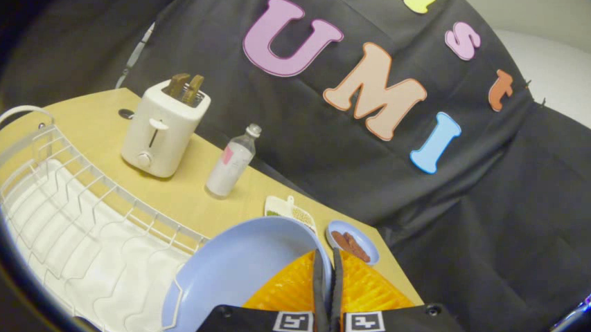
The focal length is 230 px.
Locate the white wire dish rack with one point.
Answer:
[91, 221]

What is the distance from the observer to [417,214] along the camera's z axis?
1.008 m

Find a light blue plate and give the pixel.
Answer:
(228, 277)

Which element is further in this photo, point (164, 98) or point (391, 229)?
point (391, 229)

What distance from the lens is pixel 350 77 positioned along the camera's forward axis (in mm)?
775

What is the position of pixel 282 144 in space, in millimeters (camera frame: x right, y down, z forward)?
(-52, -93, 873)

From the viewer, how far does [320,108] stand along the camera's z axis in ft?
2.696

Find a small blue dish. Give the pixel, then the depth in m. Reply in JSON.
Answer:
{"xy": [354, 242], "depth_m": 0.663}

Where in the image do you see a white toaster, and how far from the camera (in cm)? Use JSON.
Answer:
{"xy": [164, 129], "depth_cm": 38.3}

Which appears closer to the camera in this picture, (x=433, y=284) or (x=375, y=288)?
(x=375, y=288)

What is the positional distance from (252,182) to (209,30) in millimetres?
690

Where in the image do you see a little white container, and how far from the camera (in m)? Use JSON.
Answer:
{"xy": [287, 209], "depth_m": 0.626}

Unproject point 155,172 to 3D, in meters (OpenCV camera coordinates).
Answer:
(-0.307, 0.018, 0.427)

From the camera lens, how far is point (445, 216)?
101.3 cm

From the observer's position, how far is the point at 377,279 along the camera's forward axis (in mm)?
95

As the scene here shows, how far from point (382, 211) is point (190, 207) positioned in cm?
80.3

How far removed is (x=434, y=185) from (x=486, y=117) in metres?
0.532

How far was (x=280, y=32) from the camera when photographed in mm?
706

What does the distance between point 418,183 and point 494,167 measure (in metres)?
0.553

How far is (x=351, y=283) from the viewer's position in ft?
0.313

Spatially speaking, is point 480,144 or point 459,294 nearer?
point 459,294

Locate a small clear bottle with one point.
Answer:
[233,159]

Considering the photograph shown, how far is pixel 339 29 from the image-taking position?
2.303ft
